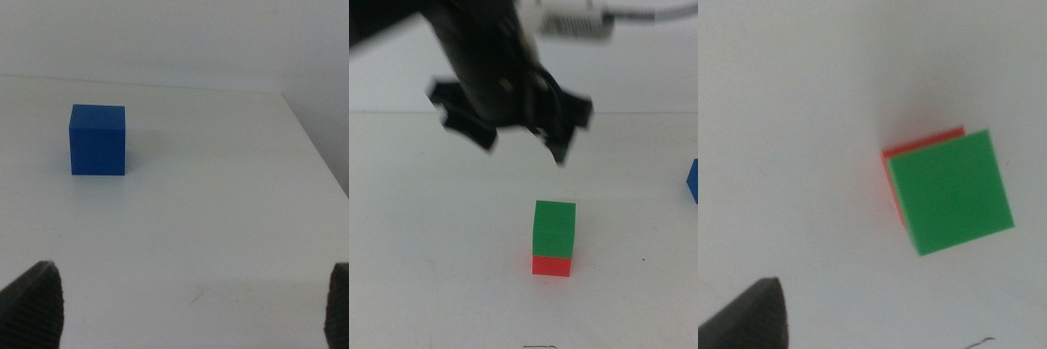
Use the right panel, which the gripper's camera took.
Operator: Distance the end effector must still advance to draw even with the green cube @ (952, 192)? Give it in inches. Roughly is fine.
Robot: 4
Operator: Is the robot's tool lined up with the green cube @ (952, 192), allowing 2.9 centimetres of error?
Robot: Yes.
